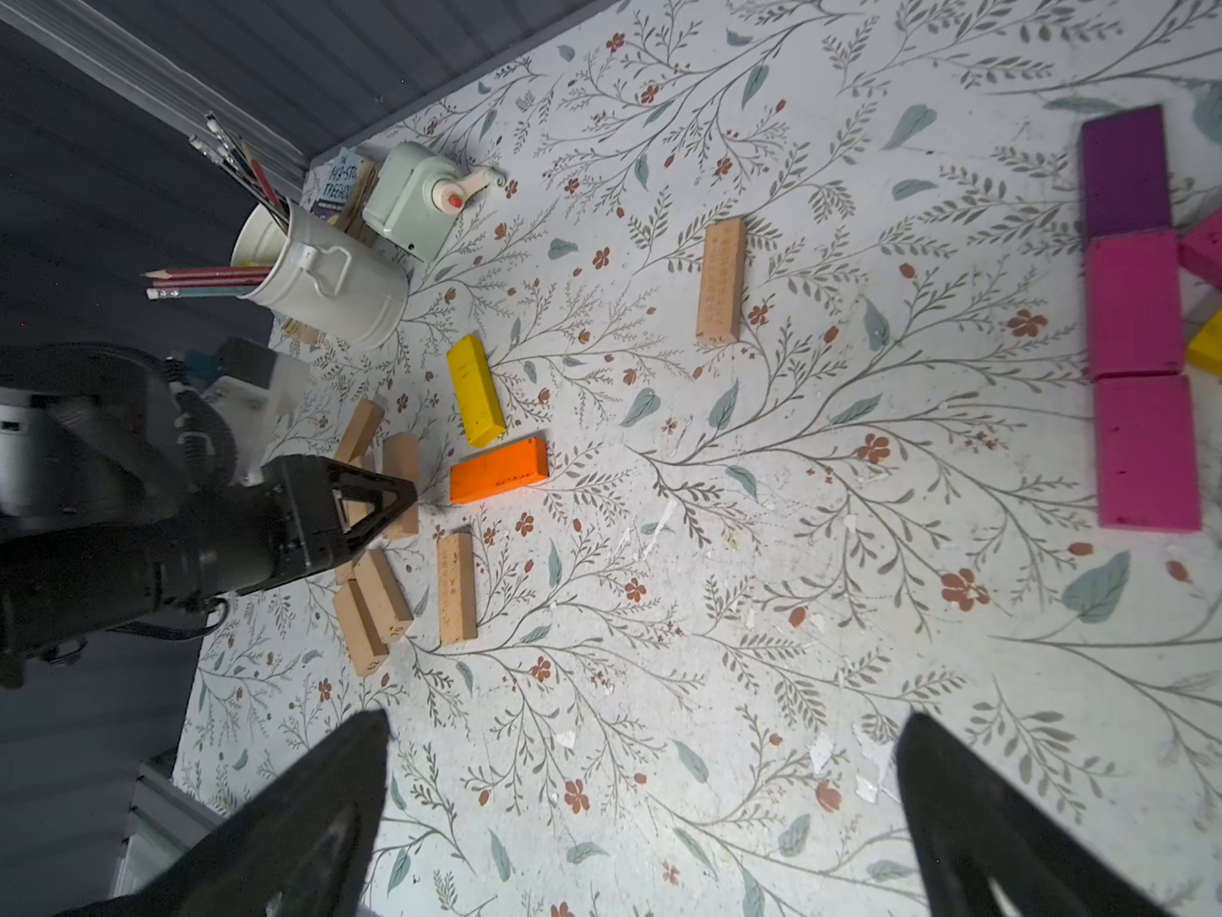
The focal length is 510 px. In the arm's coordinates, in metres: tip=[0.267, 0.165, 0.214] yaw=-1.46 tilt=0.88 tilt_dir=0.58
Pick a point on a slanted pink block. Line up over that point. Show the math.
Slanted pink block: at (1144, 406)
Going straight down, the gripper lands at: (839, 665)
Offset right in the picture: about 0.136 m
Offset up in the picture: about 0.103 m
Picture right, in the arm's axes = (cos(yaw), sin(yaw)) = (cos(-1.46), sin(-1.46)) = (0.111, -0.994)
Picture up, in the arm's axes = (-sin(yaw), cos(yaw)) = (0.994, 0.111)
Move = offset right * picture right + offset up * picture up = 0.136 * (0.111, -0.994) + 0.103 * (0.994, 0.111) = (0.117, -0.124) m
New position = tip + move = (0.267, 0.165) + (0.117, -0.124) = (0.384, 0.041) m
Length of the move = sqrt(0.117^2 + (-0.124)^2) = 0.170 m
Lined up before the move (within 0.02 m)? 0.170 >= 0.02, so no
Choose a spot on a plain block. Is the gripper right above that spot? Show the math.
Plain block: at (1134, 300)
Going straight down, the gripper lands at: (839, 665)
Offset right in the picture: about 0.142 m
Offset up in the picture: about 0.146 m
Picture right, in the arm's axes = (cos(yaw), sin(yaw)) = (cos(-1.46), sin(-1.46)) = (0.111, -0.994)
Picture up, in the arm's axes = (-sin(yaw), cos(yaw)) = (0.994, 0.111)
Move = offset right * picture right + offset up * picture up = 0.142 * (0.111, -0.994) + 0.146 * (0.994, 0.111) = (0.161, -0.125) m
New position = tip + move = (0.267, 0.165) + (0.161, -0.125) = (0.428, 0.040) m
Length of the move = sqrt(0.161^2 + (-0.125)^2) = 0.204 m
Lined up (within 0.02 m)? 0.204 >= 0.02, so no
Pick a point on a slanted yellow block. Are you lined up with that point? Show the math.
Slanted yellow block: at (482, 415)
Going straight down, the gripper lands at: (839, 665)
Offset right in the picture: about -0.252 m
Offset up in the picture: about 0.166 m
Picture right, in the arm's axes = (cos(yaw), sin(yaw)) = (cos(-1.46), sin(-1.46)) = (0.111, -0.994)
Picture up, in the arm's axes = (-sin(yaw), cos(yaw)) = (0.994, 0.111)
Move = offset right * picture right + offset up * picture up = -0.252 * (0.111, -0.994) + 0.166 * (0.994, 0.111) = (0.137, 0.269) m
New position = tip + move = (0.267, 0.165) + (0.137, 0.269) = (0.404, 0.434) m
Length of the move = sqrt(0.137^2 + 0.269^2) = 0.302 m
Lined up (within 0.02 m)? 0.302 >= 0.02, so no
